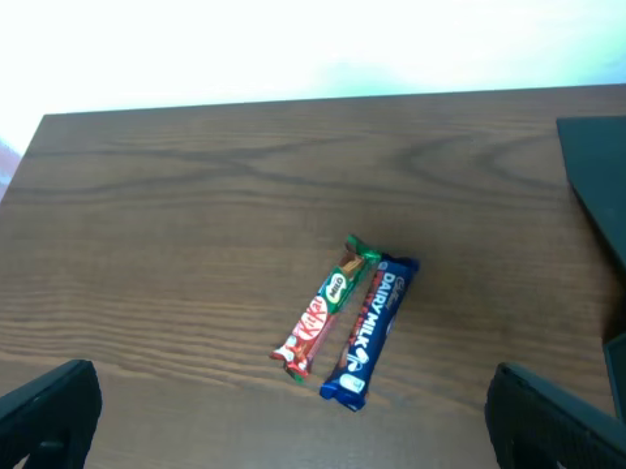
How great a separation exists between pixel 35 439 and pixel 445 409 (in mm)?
341

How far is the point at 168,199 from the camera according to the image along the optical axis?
49.7 cm

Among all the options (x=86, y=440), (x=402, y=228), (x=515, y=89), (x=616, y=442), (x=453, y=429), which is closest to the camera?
(x=616, y=442)

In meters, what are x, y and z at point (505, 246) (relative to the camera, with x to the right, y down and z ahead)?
(0.181, 0.012, 0.410)

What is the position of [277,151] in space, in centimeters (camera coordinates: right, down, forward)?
(-4.3, -9.9, 50.6)

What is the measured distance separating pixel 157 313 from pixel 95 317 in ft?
0.236

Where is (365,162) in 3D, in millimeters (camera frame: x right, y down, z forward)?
(58, -81, 479)

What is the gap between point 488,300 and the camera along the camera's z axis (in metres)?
0.390

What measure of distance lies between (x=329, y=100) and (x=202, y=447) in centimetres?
40.8

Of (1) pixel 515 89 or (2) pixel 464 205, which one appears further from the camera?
(1) pixel 515 89

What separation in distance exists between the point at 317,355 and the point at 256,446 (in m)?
0.093

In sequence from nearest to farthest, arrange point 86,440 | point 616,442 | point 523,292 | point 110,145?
point 616,442, point 86,440, point 523,292, point 110,145

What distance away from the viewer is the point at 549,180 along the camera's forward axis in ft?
1.430

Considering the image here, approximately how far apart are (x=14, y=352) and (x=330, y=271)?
35.0 centimetres

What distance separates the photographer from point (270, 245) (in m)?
0.448

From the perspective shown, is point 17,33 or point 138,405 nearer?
point 138,405

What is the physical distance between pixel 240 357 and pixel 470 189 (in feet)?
0.935

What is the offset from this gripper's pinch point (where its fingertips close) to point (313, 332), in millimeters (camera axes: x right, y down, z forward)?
(7, 54, 284)

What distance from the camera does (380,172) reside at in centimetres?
47.1

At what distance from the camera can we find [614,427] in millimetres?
67

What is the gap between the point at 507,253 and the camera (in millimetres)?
407

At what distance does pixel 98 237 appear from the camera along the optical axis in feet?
1.598

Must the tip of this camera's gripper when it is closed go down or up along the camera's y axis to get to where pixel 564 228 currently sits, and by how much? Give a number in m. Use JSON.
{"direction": "up", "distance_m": 0.039}

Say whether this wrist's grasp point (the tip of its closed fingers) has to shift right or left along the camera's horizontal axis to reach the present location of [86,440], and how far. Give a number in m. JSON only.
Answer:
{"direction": "left", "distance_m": 0.043}

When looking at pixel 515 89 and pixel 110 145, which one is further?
pixel 110 145

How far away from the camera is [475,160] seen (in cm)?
45.9

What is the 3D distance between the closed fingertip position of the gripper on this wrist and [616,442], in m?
0.060
